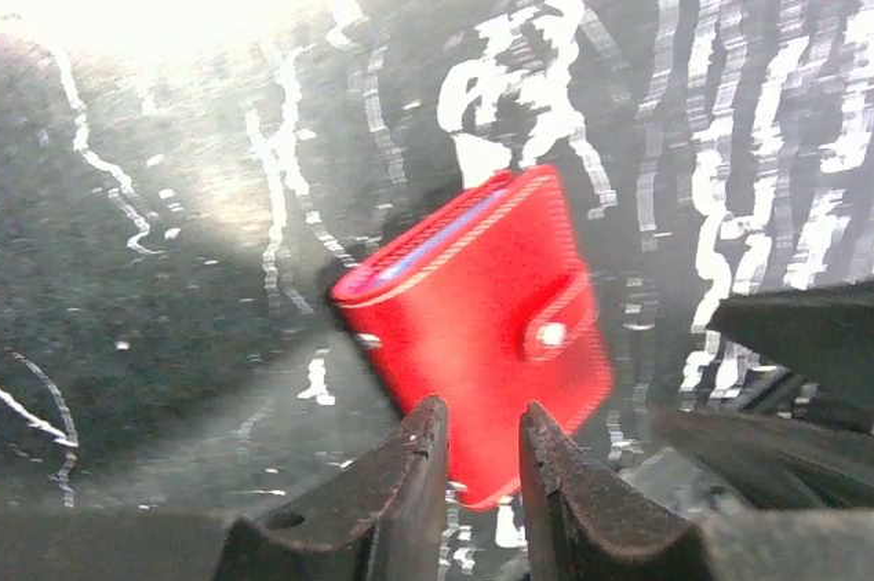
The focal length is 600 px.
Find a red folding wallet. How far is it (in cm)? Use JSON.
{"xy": [465, 303], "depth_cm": 18.2}
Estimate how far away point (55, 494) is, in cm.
14.2
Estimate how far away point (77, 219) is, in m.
0.13
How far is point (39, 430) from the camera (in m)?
0.14
